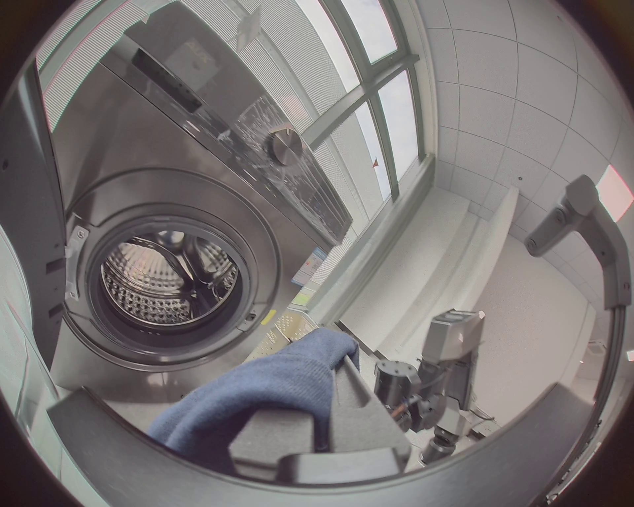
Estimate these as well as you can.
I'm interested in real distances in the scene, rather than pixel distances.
line length the point at (428, 273) to the point at (222, 335) = 2.5 m
the point at (414, 247) distance from viewpoint = 2.3 m
the point at (222, 335) camera depth = 0.4 m
the point at (423, 288) camera depth = 2.2 m
depth reading for the point at (428, 273) = 2.1 m
the point at (408, 325)–the point at (158, 262) distance = 2.7 m
